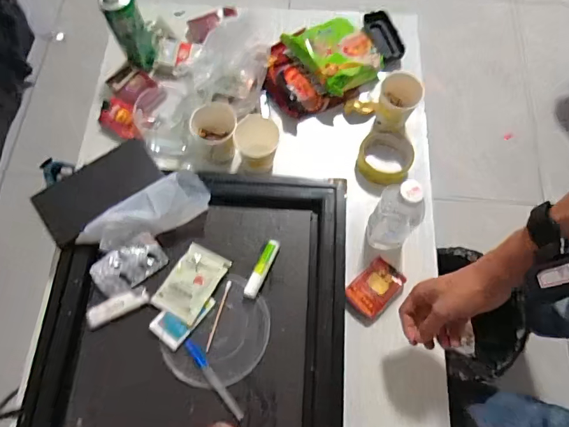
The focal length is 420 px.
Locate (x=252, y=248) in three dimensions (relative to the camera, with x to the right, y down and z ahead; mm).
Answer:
(-46, 51, 612)

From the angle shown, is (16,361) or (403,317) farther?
(16,361)

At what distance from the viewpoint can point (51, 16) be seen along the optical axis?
145.8 cm

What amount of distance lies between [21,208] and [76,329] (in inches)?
33.00

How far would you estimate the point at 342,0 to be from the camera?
60.58 inches

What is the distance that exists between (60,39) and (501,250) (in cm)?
154.2

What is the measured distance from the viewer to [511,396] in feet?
2.78

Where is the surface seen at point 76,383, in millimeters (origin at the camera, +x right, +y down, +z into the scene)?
(-265, 217, 545)

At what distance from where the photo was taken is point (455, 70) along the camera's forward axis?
4.856ft

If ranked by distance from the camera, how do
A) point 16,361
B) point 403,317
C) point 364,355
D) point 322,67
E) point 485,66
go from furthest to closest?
point 485,66 → point 16,361 → point 322,67 → point 364,355 → point 403,317

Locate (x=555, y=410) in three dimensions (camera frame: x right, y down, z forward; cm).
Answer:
(48.1, 34.8, 74.0)

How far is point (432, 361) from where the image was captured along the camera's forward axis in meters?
0.60

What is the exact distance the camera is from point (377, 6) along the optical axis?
153.6cm

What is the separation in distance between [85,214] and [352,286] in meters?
0.41

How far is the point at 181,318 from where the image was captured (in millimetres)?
567

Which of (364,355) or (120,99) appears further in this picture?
(120,99)

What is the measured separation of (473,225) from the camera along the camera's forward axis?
4.071ft

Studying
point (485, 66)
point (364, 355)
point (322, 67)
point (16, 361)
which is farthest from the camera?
point (485, 66)

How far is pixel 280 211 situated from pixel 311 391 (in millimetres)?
253

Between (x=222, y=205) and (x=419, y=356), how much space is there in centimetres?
36.2

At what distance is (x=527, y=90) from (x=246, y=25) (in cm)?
120.7

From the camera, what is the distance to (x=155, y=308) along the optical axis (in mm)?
574
